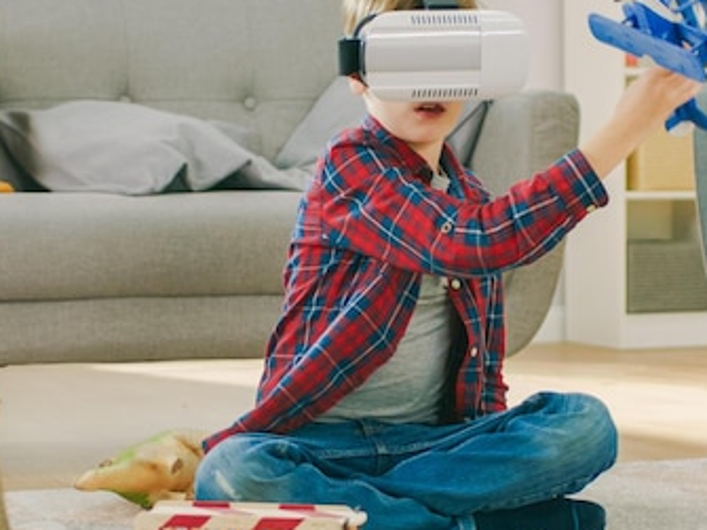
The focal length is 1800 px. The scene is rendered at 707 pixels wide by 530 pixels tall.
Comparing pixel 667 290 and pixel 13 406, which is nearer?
pixel 13 406

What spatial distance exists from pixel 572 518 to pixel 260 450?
13.5 inches

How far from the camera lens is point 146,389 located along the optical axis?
3.58 m

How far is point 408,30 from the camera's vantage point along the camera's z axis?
133 centimetres

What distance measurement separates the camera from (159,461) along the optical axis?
204 cm

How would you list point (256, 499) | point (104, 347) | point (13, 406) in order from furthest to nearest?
point (13, 406)
point (104, 347)
point (256, 499)

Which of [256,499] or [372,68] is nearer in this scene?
[372,68]

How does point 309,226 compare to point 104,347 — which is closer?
point 309,226

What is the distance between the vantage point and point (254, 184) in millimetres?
2718

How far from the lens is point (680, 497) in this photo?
2.12 meters

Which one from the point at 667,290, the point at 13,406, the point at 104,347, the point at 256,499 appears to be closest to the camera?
the point at 256,499

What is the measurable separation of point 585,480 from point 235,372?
6.81ft

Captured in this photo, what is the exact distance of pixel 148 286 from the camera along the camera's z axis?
96.4 inches

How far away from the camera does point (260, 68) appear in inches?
119

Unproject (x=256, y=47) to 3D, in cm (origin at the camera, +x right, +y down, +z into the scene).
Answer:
(-16, -36, 302)

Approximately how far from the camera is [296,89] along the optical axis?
3011 mm

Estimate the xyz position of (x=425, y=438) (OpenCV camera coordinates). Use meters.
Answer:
(0.07, 0.18, 1.88)

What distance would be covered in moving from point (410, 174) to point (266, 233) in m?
0.69

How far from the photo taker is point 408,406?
191 cm

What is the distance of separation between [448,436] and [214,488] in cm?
25

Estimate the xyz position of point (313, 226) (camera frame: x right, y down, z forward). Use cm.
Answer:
(-4, -4, 184)

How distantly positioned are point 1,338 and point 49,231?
6.2 inches

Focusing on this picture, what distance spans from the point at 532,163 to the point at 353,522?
1.04m
